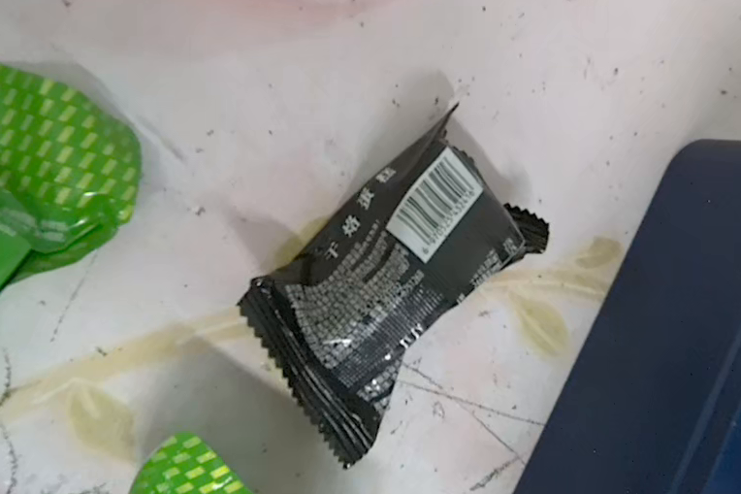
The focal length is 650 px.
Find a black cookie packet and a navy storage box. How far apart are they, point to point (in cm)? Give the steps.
Black cookie packet: at (425, 233), depth: about 16.3 cm
Navy storage box: at (658, 464), depth: about 17.8 cm
Offset across the image: about 8.7 cm
Depth offset = 17.8 - 16.3 = 1.5 cm
Straight-line distance = sqrt(offset across the image^2 + depth offset^2) = sqrt(8.7^2 + 1.5^2) = 8.8 cm
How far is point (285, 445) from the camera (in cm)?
17.8
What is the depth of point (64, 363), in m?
0.152
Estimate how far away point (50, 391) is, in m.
0.151
